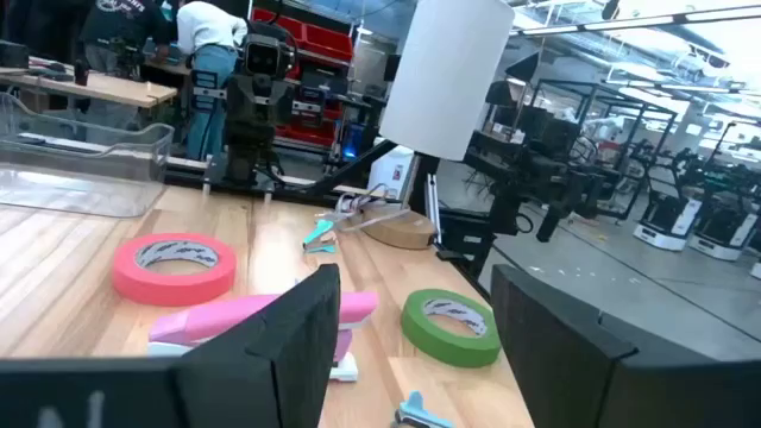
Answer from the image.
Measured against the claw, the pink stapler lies left.
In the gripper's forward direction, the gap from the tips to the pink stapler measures 0.144m.
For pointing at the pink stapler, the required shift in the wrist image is down.
